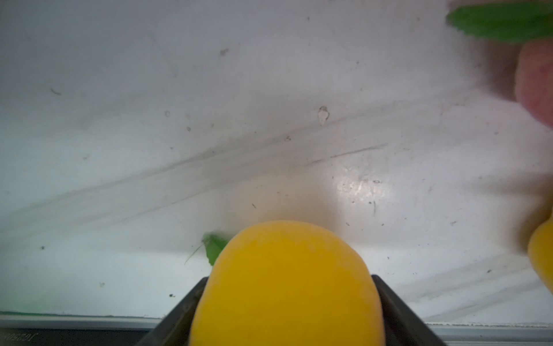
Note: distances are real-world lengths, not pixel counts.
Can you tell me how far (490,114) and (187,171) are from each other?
15.0cm

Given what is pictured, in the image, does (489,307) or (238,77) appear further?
(489,307)

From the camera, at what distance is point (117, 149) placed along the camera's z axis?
92 mm

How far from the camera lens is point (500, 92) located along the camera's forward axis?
0.296ft

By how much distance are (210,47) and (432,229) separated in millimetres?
148

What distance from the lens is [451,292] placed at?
0.137m

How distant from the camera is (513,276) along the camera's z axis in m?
0.135

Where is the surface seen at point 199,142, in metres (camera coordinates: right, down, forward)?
(-0.041, -0.014, 0.092)

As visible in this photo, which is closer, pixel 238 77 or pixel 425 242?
pixel 238 77

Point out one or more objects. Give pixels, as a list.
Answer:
- yellow peach (287, 287)

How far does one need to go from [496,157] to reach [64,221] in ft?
0.758

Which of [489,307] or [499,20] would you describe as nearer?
[499,20]

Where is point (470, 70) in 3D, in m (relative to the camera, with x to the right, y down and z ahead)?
(0.082, -0.043, 0.087)

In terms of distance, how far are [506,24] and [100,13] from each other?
150mm

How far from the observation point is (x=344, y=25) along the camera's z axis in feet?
0.258

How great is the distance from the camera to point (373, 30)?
0.080 m

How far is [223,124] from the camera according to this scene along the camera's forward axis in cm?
9.0

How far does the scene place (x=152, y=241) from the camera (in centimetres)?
11.1
